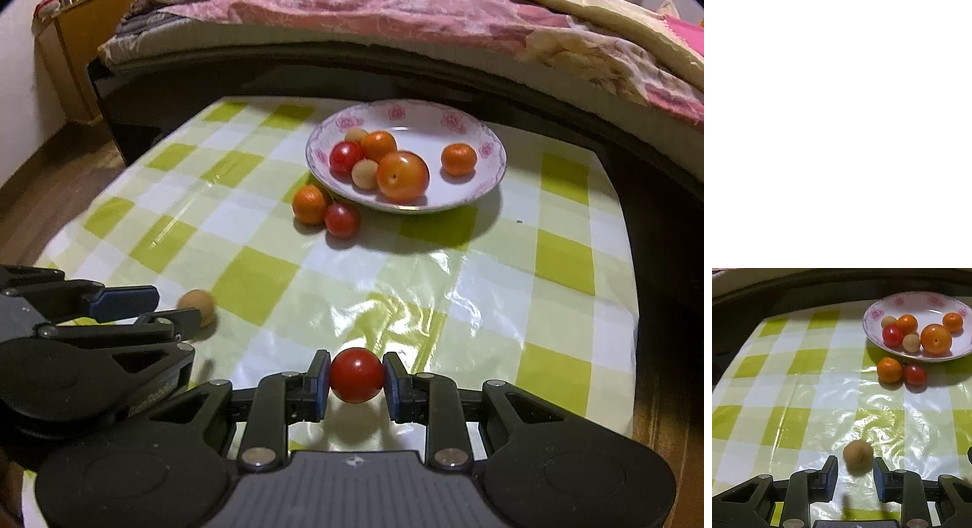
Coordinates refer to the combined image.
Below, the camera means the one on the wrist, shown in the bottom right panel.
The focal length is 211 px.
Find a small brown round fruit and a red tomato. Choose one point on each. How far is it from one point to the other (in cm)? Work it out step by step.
Small brown round fruit: at (858, 456), depth: about 19.0 cm
Red tomato: at (915, 374), depth: about 24.1 cm
Gap in the image plane: about 10.9 cm
Depth gap = 24.1 - 19.0 = 5.1 cm
Total distance = sqrt(gap in the image plane^2 + depth gap^2) = sqrt(10.9^2 + 5.1^2) = 12.0 cm
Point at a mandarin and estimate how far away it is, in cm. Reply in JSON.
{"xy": [889, 370], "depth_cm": 24.8}
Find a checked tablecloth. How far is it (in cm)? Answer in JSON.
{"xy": [772, 391], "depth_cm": 28.6}
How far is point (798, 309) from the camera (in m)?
0.409
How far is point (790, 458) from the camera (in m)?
0.225
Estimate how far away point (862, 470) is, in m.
0.207
